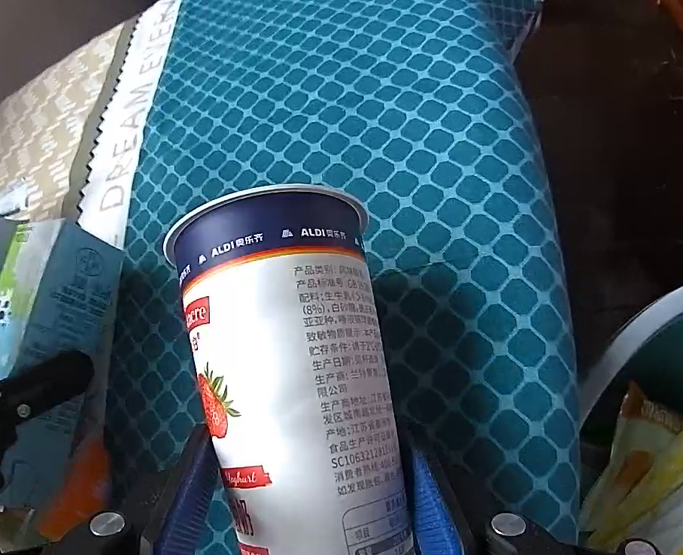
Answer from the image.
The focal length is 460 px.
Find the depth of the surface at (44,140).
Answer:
About 29.0 centimeters from the camera.
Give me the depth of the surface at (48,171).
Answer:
It's roughly 26.9 centimeters from the lens.
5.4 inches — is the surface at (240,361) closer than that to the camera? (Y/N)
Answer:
Y.
